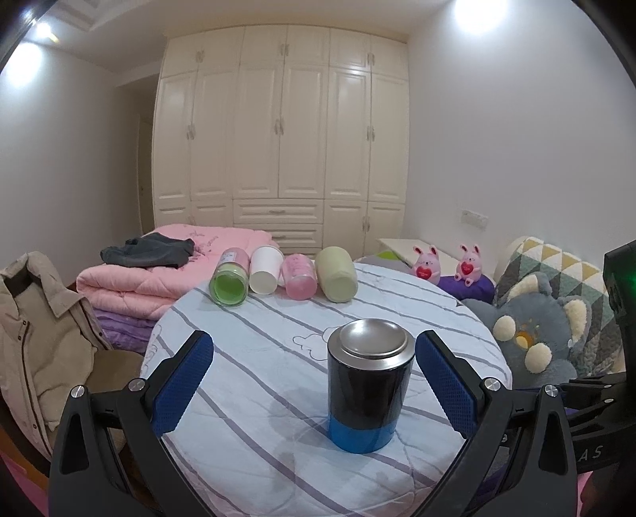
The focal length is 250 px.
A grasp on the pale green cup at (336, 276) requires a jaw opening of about 2.6 inches.
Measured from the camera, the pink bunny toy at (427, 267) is 30.9 inches away.
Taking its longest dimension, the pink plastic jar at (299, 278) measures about 3.4 inches.
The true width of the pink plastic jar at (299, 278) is 2.2 inches.
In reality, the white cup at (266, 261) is 2.2 inches wide.
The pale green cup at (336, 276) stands 2.7 inches high.
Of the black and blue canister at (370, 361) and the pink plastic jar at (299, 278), the pink plastic jar is less tall.
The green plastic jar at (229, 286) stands 2.6 inches high.
